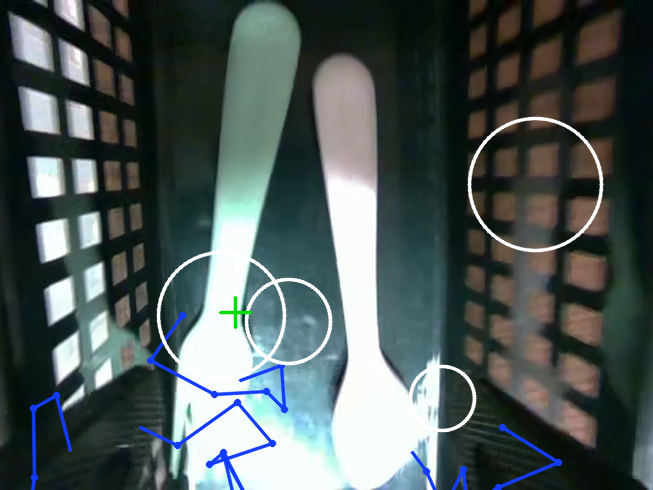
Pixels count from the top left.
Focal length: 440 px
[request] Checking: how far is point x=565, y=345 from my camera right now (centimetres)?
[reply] about 11.6 cm
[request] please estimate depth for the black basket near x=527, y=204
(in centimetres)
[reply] about 12.7 cm
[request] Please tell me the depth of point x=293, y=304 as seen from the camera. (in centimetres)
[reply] about 16.0 cm
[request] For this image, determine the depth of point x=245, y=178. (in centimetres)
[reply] about 15.1 cm
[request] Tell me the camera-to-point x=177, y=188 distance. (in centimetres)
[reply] about 14.9 cm
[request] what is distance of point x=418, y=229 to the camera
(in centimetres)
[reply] about 16.0 cm
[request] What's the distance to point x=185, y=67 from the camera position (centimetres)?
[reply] about 14.4 cm
